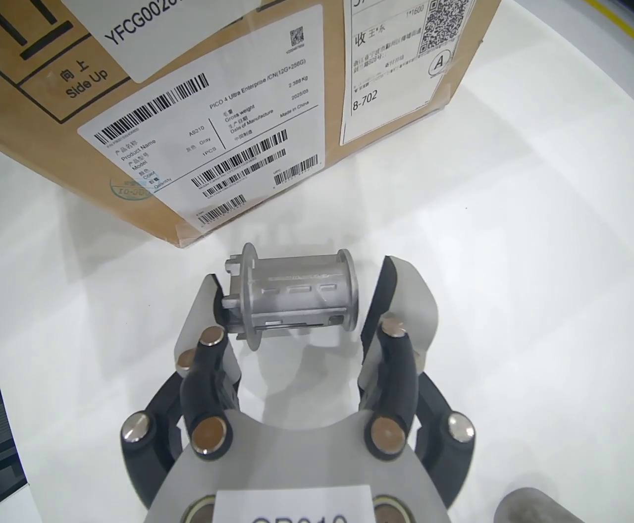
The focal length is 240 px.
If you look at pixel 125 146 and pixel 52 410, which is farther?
pixel 52 410

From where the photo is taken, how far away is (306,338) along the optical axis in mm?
159

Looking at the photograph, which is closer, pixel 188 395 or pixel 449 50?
pixel 188 395

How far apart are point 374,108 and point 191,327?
0.519 ft

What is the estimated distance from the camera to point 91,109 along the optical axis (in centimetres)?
7.6

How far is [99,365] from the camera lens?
6.56 inches

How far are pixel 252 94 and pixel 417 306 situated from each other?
110 mm

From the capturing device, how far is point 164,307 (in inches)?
6.78

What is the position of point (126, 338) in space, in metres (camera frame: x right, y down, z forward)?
(-0.131, 0.053, 0.169)

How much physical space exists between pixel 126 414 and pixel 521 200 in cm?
31.2

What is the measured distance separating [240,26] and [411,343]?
12.0 centimetres

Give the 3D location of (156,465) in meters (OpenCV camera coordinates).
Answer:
(-0.041, 0.054, 0.062)

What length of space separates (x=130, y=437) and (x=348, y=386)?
4.58 inches

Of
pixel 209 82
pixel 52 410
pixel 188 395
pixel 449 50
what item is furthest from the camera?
pixel 52 410

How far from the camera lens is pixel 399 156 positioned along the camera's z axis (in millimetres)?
181

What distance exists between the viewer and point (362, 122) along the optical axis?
152 millimetres

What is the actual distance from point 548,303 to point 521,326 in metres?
0.025

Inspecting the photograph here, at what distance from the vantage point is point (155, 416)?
0.229ft

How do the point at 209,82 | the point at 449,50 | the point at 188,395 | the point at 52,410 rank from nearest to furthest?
the point at 188,395 < the point at 209,82 < the point at 449,50 < the point at 52,410

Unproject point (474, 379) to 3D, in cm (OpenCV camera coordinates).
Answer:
(10.0, 7.0, 14.3)

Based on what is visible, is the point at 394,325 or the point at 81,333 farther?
the point at 81,333

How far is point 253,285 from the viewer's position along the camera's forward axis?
0.114 meters

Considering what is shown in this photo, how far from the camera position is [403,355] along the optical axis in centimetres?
7.0
